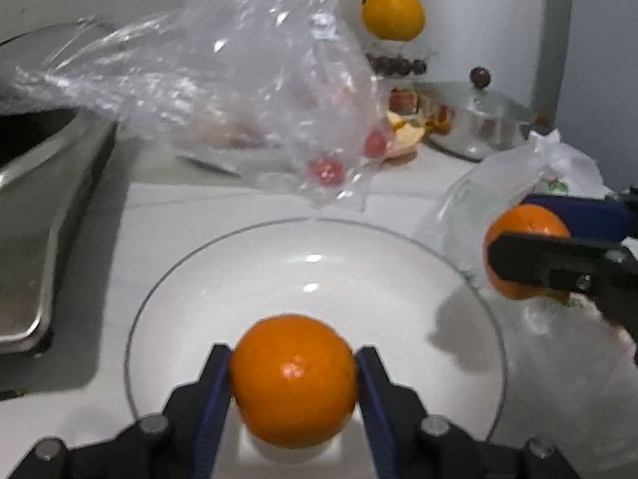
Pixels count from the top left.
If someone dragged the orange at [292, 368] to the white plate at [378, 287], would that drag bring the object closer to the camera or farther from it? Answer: farther
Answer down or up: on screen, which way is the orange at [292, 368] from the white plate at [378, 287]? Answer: down
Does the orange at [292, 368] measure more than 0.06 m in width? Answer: no
